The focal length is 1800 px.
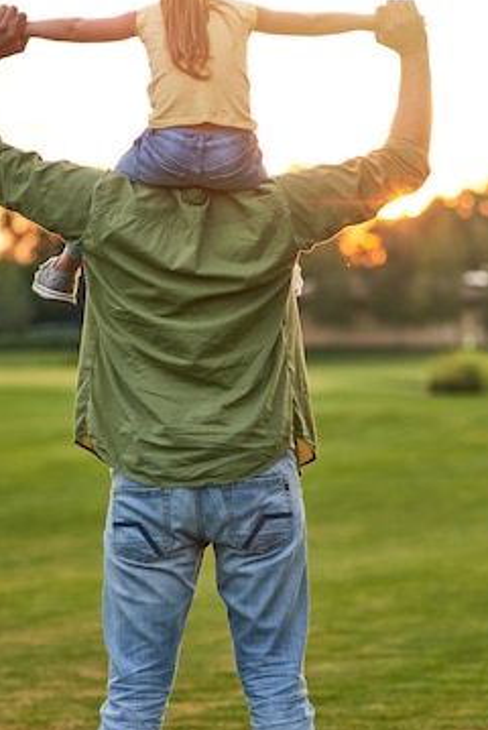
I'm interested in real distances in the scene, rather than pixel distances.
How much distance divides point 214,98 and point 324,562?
15.4 metres

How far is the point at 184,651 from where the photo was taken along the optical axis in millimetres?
12448

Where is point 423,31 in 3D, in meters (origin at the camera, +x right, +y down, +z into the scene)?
(0.46, -0.86, 4.63)

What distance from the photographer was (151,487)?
433 cm

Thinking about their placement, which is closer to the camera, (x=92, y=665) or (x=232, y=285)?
(x=232, y=285)

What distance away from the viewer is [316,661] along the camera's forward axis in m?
11.7

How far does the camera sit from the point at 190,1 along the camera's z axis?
428 centimetres

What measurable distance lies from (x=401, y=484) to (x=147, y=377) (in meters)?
23.1

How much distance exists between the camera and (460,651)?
12.0 meters

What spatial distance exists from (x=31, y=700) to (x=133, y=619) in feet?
19.5

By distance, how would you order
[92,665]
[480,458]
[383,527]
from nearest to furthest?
[92,665] → [383,527] → [480,458]

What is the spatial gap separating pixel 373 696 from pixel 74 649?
130 inches

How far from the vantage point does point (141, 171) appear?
171 inches

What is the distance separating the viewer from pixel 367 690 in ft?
33.3

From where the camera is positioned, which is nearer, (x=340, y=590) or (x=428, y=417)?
(x=340, y=590)

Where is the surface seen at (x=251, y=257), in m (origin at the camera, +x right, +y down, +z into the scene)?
(0.02, -0.26, 4.37)

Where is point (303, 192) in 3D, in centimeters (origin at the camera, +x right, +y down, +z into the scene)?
(15, -42, 440)

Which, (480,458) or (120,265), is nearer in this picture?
(120,265)

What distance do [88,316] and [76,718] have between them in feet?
17.0

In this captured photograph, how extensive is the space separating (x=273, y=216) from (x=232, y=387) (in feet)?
1.40

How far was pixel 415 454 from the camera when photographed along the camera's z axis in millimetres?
30911

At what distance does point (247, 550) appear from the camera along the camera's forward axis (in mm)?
4352

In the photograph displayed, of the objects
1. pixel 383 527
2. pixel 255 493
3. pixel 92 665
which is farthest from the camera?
pixel 383 527
